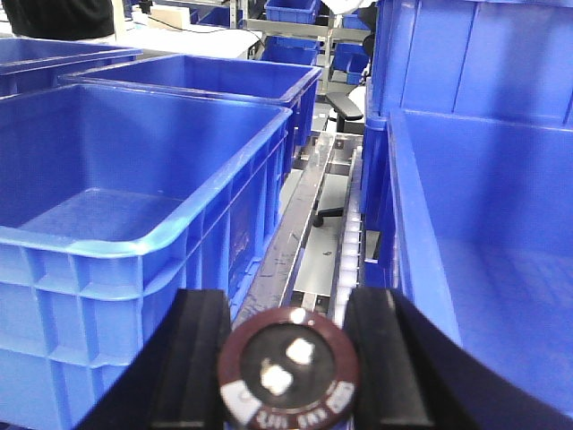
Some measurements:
distance from camera to the surface at (42, 286)? In inches, please. 8.8
Next: depth of the surface at (89, 227) minus depth of the surface at (563, 394). In inches, please. 8.1
Tell me if the surface at (32, 301) is nearer to the camera than 4 inches. No.
How far apart, point to point, are the surface at (89, 227) and the surface at (380, 313)? In inches, please. 21.7
What's the straight distance from the surface at (98, 131) over to the surface at (563, 394)? In inches, please. 24.2
I want to know how far the surface at (98, 131) is from the camera. In inches, please. 24.8
camera to the surface at (380, 313) distance pls
In inches, please. 3.9
